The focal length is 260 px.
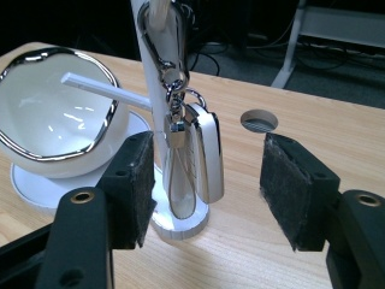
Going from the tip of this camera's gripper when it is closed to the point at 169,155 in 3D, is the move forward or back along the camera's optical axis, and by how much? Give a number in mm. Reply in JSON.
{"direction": "forward", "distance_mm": 51}

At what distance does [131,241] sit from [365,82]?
1836 millimetres

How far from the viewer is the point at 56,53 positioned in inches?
9.82

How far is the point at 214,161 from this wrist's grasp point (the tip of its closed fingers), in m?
0.041

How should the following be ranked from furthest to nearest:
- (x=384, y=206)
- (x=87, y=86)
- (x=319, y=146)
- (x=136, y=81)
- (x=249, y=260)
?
(x=136, y=81), (x=319, y=146), (x=249, y=260), (x=87, y=86), (x=384, y=206)

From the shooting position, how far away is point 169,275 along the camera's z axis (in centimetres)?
22.1

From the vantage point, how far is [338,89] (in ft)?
4.925

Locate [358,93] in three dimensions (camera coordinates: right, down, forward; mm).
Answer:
(926, -287, 1474)

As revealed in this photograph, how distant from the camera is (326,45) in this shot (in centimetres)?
179.2

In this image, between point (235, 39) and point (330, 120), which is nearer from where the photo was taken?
point (330, 120)

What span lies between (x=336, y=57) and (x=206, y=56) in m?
0.874

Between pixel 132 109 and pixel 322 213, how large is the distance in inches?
13.57

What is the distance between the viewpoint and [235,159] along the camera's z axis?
30.8 cm

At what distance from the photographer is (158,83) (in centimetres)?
14.1

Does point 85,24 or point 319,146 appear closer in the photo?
point 319,146

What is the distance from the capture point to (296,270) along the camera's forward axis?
0.720 ft

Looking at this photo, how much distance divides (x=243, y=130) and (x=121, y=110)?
163 mm

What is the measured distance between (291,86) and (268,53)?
42.9cm

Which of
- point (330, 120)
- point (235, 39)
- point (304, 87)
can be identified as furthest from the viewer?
point (235, 39)

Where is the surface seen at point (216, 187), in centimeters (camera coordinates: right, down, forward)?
(1.5, 2.7, 16.3)

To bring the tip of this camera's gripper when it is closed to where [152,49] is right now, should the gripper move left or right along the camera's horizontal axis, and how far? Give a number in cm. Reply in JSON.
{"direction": "left", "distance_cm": 2.6}

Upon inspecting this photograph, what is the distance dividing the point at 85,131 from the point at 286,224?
0.917 ft

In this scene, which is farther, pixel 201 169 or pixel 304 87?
pixel 304 87

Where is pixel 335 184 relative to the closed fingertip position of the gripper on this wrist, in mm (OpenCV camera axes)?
(33, 5, -40)

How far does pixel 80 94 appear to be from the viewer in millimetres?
303

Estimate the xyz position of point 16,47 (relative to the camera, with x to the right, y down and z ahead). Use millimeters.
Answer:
(-758, -417, 1100)

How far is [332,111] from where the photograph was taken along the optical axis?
1.188 ft
